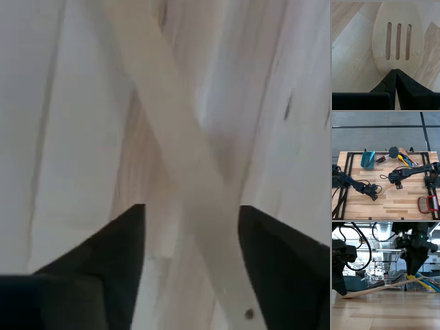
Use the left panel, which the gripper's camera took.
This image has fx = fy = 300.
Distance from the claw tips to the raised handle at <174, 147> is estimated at 76 millimeters.
